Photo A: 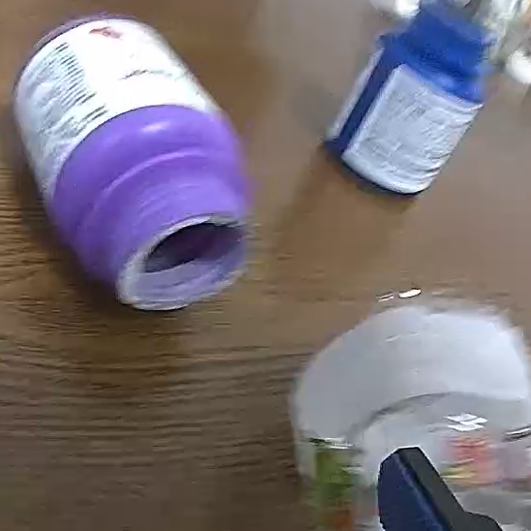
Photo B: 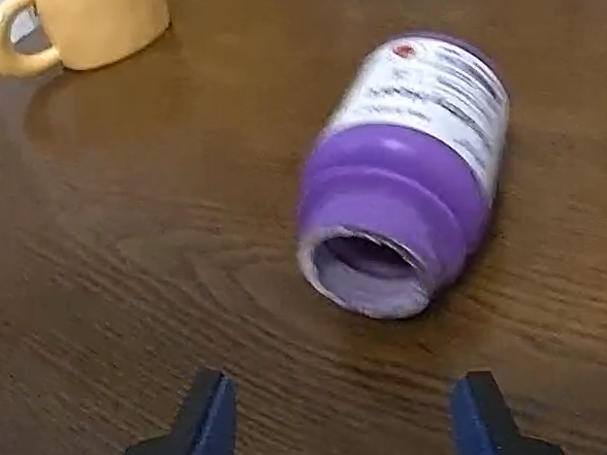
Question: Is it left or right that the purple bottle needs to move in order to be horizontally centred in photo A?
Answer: Right

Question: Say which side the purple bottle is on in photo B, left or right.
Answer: Right

